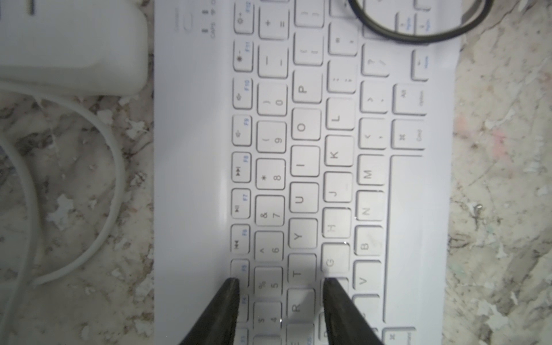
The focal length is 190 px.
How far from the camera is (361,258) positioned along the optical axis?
9.8 cm

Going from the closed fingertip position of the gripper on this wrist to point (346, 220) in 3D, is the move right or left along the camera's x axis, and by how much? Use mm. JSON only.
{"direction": "right", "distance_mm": 34}

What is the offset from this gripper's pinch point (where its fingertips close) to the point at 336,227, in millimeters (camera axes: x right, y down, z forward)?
(29, -26, 2)

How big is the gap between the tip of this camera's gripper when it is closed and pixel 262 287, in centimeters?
0.8

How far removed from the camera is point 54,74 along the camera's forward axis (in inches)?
2.98

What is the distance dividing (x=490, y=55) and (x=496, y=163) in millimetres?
55

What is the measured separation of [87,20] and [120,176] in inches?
2.33

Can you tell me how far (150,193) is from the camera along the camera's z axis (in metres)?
0.098

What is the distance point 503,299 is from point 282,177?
0.142 m

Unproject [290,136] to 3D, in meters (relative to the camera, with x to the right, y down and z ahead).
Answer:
(0.006, -0.018, 0.096)

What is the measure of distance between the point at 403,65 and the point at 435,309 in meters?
0.120

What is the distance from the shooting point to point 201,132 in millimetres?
94

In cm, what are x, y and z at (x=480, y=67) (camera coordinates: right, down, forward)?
(11.0, -5.5, 10.5)

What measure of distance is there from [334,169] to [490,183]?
91mm

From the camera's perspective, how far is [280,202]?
0.313 ft

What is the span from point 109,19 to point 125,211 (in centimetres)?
7.8

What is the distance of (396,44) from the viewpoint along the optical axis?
9.8 centimetres

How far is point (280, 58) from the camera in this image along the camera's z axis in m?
0.095

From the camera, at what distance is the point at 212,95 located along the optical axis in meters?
0.093

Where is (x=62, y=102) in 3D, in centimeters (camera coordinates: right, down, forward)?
(-10.1, -3.2, 9.0)

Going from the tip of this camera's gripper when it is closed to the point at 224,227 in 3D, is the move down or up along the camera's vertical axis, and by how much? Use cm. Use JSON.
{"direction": "up", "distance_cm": 2.7}

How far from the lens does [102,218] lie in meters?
0.097
